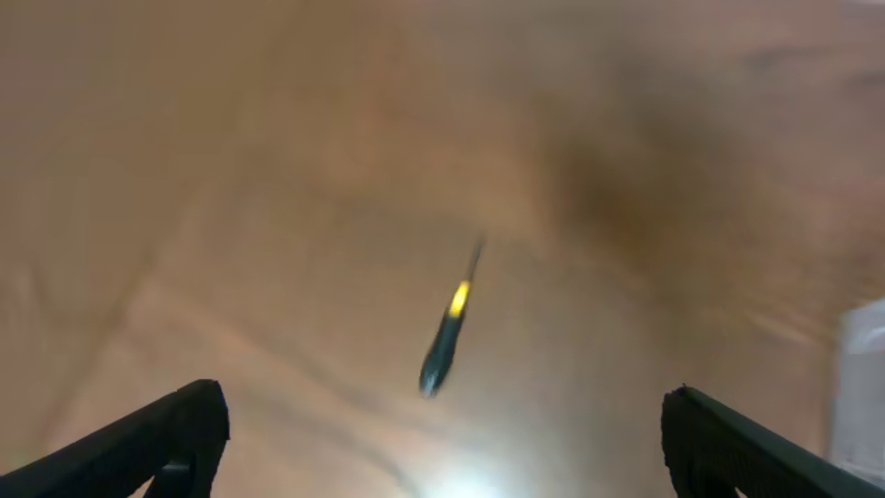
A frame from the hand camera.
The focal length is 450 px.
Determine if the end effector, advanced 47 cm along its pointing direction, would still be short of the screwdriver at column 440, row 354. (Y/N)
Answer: N
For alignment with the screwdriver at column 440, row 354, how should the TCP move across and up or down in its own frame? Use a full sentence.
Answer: To center the screwdriver at column 440, row 354 on the tool axis, the gripper moves 0.5 cm to the left and 19.3 cm down.
